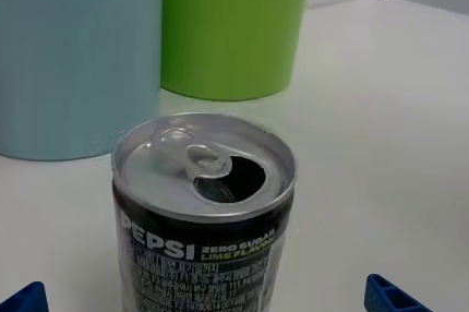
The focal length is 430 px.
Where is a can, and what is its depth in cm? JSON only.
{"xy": [201, 227], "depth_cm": 10.4}
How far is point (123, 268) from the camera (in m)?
0.13
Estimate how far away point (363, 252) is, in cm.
23.8
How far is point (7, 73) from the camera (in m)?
0.26
